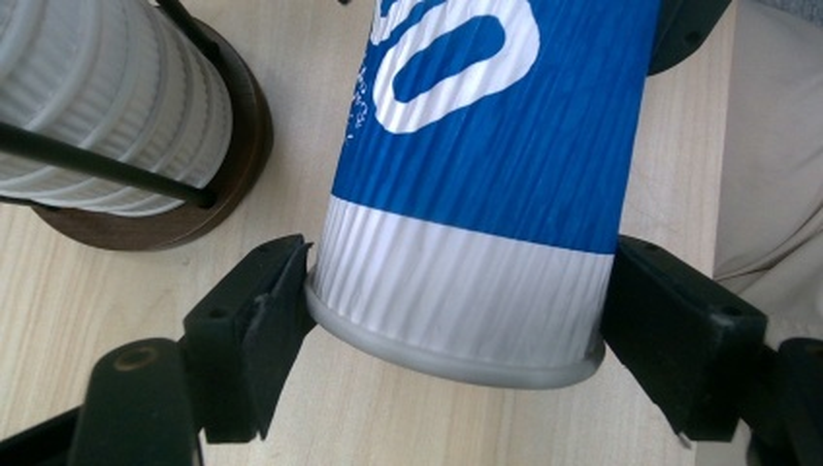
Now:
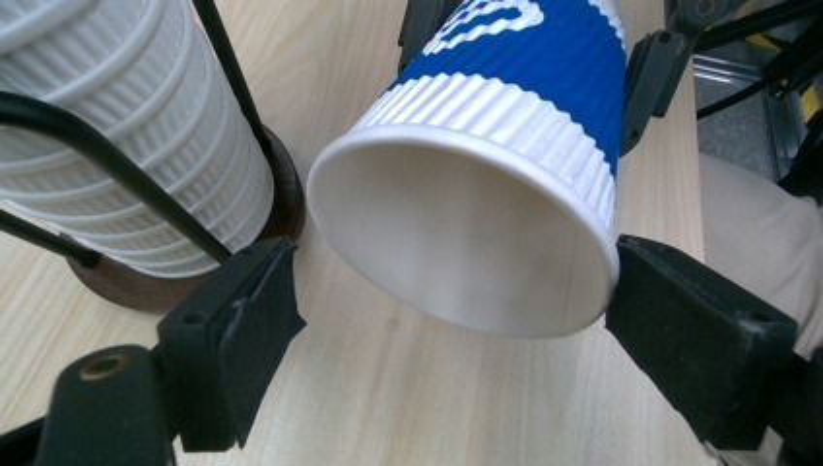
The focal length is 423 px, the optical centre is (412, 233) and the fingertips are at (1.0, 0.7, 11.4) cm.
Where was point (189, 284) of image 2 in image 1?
[160, 221]
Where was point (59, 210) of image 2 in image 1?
out of view
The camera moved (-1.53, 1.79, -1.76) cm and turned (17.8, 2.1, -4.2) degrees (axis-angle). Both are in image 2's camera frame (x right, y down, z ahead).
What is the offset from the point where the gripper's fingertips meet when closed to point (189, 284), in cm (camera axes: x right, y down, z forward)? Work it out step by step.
In image 1: (160, 221)
Lens distortion: small
Without the rotation = (160, 221) rotated by (-17.8, -2.1, 4.2) degrees = (126, 336)
Parallax in x = 126 − 189 = -63 px
Pixels from centre = 126 − 412 = -286 px
Depth = (focal length × move right − pixels from centre × move ahead) ÷ parallax = (423 × (-1.53) − (-286) × (-1.76)) ÷ (-63) = (-647.19 − 503.36) ÷ (-63) = -1150.55 ÷ (-63) = 18.3 cm
Right of the camera = (x − centre x) × depth ÷ focal length = (189 − 412) × 18.3 ÷ 423 = -9.6 cm
Down from the camera = (y − centre y) × depth ÷ focal length = (284 − 233) × 18.3 ÷ 423 = 2.2 cm
Offset = (right, down, depth) − fingertips = (-9.6, 2.2, 18.3) − (1.0, 0.7, 11.4) = (-10.6, 1.5, 6.9) cm
Is that point where the fingertips would close? no
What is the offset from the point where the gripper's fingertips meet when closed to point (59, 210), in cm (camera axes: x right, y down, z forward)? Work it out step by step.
In image 1: out of view, so can't triangulate
Depth ≈ 12.2 cm
Right of the camera = (x − centre x) × depth ÷ focal length = (59 − 412) × 12.2 ÷ 423 = -10.2 cm
Down from the camera = (y − centre y) × depth ÷ focal length = (210 − 233) × 12.2 ÷ 423 = -0.7 cm
Offset = (right, down, depth) − fingertips = (-10.2, -0.7, 12.2) − (1.0, 0.7, 11.4) = (-11.2, -1.4, 0.8) cm
Is that point where the fingertips would close? no
